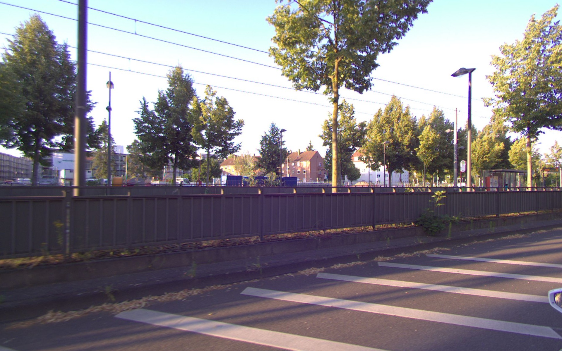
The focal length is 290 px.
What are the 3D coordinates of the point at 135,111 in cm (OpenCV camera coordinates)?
(-1258, -548, 2462)

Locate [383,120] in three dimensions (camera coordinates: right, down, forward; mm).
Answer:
(14081, -7669, 40237)

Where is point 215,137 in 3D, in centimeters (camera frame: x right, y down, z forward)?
(-379, -215, 1612)

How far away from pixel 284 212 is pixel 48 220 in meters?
3.54

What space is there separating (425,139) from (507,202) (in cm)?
1891

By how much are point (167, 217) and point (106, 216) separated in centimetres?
81

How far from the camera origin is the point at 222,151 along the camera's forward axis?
55.0 feet

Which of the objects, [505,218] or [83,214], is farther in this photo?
[505,218]

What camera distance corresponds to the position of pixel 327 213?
598 centimetres

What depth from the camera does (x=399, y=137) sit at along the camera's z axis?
38848 mm

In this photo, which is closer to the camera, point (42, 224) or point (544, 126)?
point (42, 224)

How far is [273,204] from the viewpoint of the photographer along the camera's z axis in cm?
538

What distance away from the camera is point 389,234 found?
669 centimetres

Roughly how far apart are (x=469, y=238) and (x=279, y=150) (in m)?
27.0

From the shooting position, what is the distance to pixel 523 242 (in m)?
7.22

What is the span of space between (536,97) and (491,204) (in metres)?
5.08

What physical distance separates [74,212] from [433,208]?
795cm

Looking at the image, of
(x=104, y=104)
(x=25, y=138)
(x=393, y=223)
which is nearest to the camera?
(x=393, y=223)

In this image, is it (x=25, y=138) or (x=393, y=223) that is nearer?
(x=393, y=223)

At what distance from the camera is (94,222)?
4.00m

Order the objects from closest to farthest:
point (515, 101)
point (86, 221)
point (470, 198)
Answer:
1. point (86, 221)
2. point (470, 198)
3. point (515, 101)

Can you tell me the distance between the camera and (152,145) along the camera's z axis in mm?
25691

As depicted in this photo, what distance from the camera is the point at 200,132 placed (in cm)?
1643
